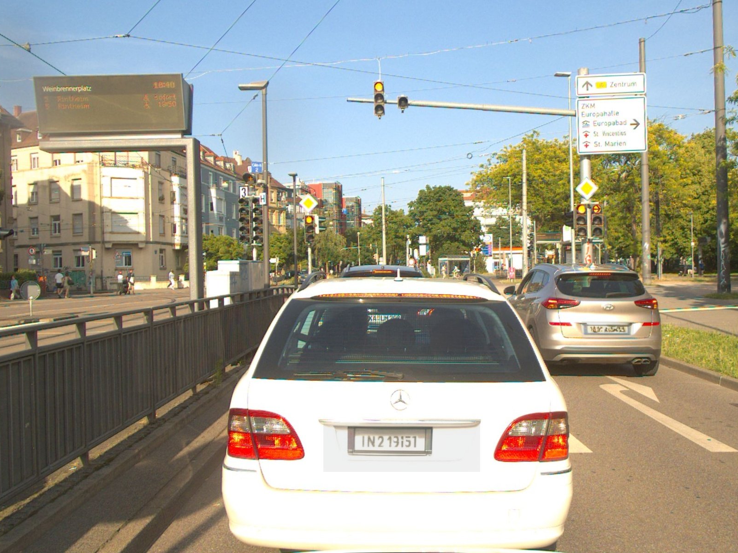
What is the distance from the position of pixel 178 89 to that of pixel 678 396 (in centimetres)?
699

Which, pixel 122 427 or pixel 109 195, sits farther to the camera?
pixel 109 195

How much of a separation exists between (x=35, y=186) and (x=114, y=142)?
253ft

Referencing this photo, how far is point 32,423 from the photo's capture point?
14.2 feet

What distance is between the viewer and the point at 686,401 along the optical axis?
8.86 meters

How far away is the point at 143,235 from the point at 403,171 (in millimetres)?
30895

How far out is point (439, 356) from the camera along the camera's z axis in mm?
3376

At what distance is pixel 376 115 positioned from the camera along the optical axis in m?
18.9

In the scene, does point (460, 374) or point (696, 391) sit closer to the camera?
point (460, 374)

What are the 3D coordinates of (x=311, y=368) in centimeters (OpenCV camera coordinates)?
(-26, 40, 341)

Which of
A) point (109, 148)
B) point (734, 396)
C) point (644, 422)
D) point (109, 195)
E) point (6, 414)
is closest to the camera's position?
point (6, 414)

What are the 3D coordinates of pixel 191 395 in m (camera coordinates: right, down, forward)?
(-1.85, 1.18, 7.87)

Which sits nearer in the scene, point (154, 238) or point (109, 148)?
point (109, 148)

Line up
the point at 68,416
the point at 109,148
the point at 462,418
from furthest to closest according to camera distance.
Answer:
1. the point at 109,148
2. the point at 68,416
3. the point at 462,418

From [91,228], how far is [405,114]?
2450 inches

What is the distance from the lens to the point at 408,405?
326 centimetres

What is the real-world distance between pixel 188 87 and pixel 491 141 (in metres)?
22.5

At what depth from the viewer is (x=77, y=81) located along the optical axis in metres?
8.44

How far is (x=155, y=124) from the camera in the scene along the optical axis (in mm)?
8507

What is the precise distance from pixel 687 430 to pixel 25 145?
8397 centimetres

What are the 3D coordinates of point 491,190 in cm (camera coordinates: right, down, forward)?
(1156, -772, 6984)

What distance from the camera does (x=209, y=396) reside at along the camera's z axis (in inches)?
314

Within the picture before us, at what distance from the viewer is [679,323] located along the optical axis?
17961 millimetres
